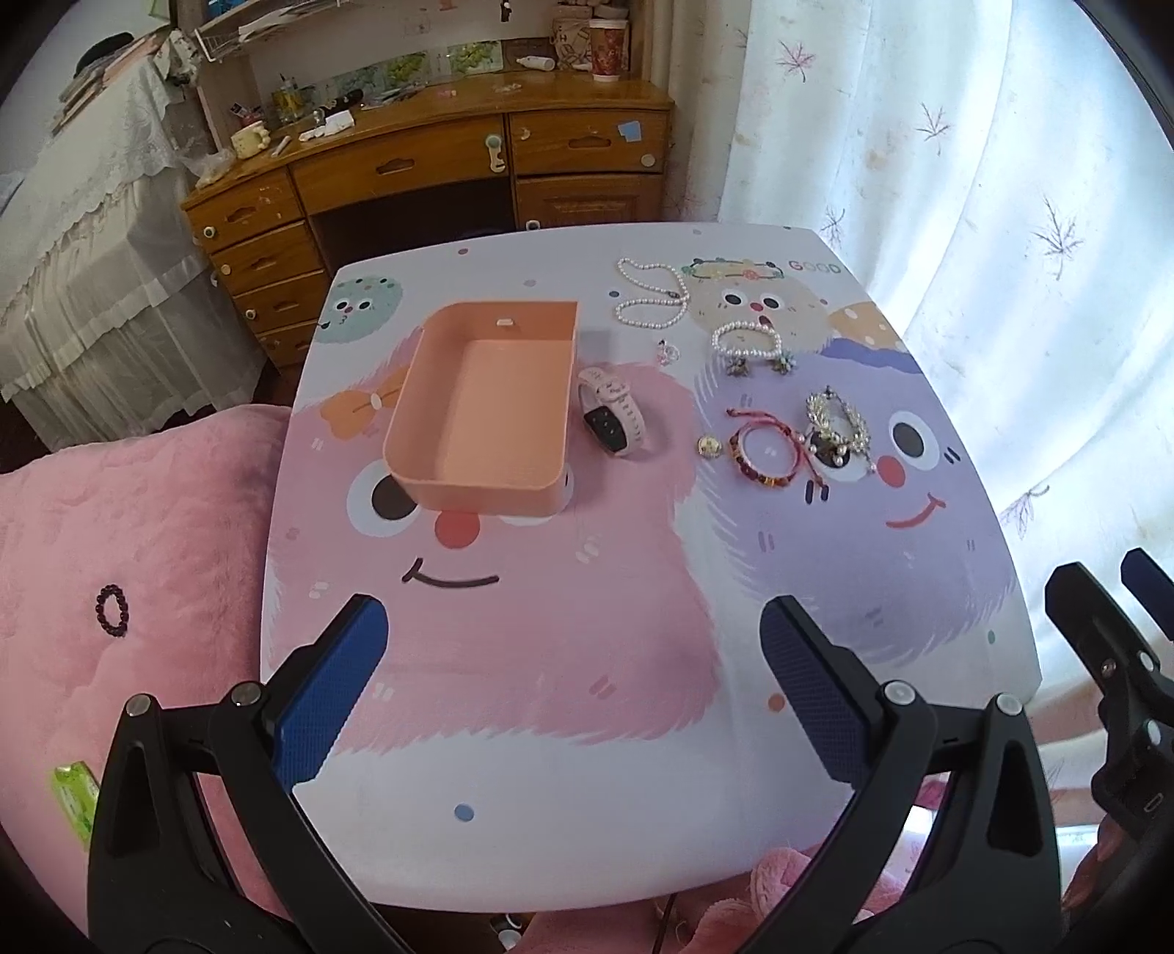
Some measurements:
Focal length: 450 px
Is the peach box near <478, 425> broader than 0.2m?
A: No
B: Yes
A: No
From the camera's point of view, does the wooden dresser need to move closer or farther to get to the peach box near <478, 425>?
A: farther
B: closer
B: closer
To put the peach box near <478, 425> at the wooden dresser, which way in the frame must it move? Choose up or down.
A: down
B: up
B: up
